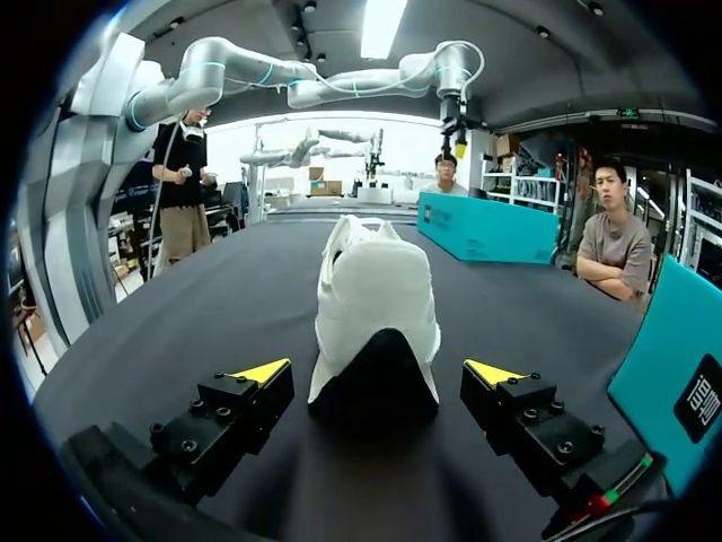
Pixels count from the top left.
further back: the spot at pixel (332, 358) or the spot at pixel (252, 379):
the spot at pixel (332, 358)
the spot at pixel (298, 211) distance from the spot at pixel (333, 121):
383.9cm
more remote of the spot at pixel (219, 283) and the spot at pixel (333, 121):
the spot at pixel (333, 121)
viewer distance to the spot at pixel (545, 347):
21.1cm
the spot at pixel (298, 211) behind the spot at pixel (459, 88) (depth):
89.3cm
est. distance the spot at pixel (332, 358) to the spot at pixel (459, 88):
67.6cm
